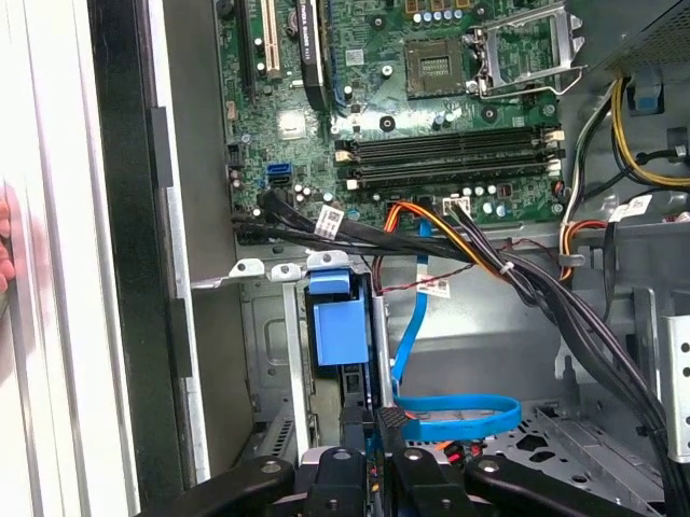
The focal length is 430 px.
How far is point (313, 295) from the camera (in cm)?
18.1
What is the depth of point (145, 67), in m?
0.165
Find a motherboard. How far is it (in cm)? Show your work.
Location: (362, 108)
Opposite edges: (224, 113), (557, 113)
Size in pixels = 557 - 224 = 333 px
Real size ≈ 24.3 cm
Distance from the camera = focal length · real size / size in pixels = 430 · 24.3 / 333 = 31.4 cm
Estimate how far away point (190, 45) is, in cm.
24.6
